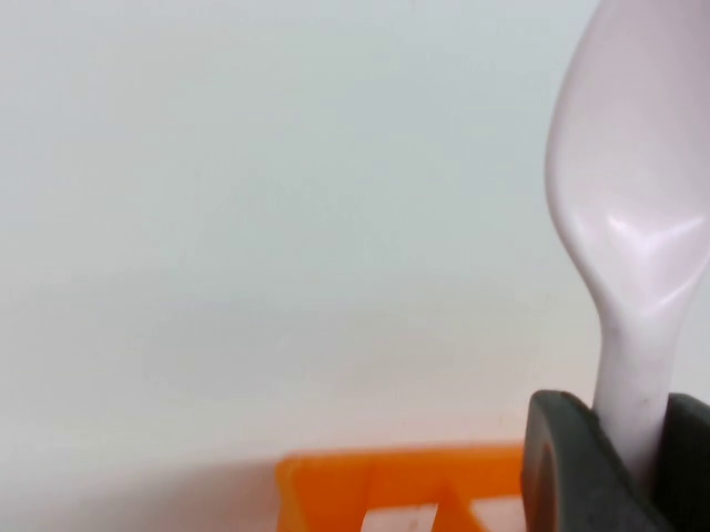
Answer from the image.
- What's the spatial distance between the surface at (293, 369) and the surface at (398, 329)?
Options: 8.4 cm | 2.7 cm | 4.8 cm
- 4.8 cm
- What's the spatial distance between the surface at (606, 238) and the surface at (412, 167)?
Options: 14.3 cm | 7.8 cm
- 14.3 cm
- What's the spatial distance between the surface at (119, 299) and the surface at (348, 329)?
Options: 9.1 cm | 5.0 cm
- 9.1 cm
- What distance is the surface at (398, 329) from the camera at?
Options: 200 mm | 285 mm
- 285 mm
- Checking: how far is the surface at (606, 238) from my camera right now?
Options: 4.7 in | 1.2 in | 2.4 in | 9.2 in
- 4.7 in
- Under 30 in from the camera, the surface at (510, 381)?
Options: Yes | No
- Yes
